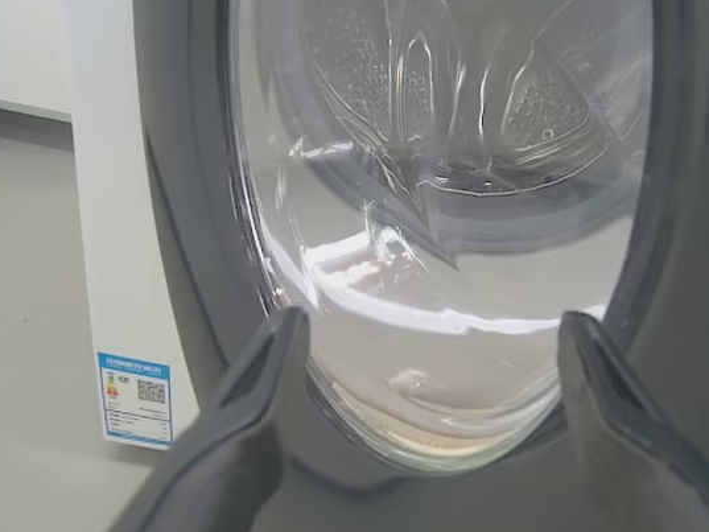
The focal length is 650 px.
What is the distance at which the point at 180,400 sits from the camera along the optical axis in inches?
23.54

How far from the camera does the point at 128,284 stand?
1.771 feet

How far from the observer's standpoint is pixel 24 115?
1.24 m

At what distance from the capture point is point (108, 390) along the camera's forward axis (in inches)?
23.90

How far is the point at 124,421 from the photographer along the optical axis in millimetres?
626

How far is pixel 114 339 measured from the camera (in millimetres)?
574

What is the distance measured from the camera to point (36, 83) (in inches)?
43.44

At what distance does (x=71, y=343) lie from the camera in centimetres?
78.8

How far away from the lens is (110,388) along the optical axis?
607 millimetres
